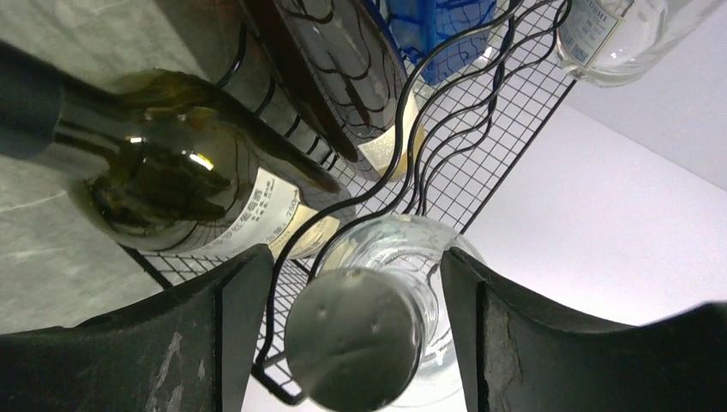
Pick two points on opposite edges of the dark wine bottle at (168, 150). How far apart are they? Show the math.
Physical size ≈ 6.9 cm
Edges: (152, 250), (182, 73)
Apparent size = √((182 − 152)² + (250 − 73)²) = 180 px
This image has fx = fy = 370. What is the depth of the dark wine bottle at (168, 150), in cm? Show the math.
Depth = focal length × physical size ÷ apparent size = 370 × 6.9 ÷ 180 = 14.2 cm
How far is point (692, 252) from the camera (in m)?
0.49
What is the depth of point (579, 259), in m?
0.48
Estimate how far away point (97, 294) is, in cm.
23.4
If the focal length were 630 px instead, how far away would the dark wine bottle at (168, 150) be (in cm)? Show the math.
Depth = focal length × physical size ÷ apparent size = 630 × 6.9 ÷ 180 = 24.1 cm
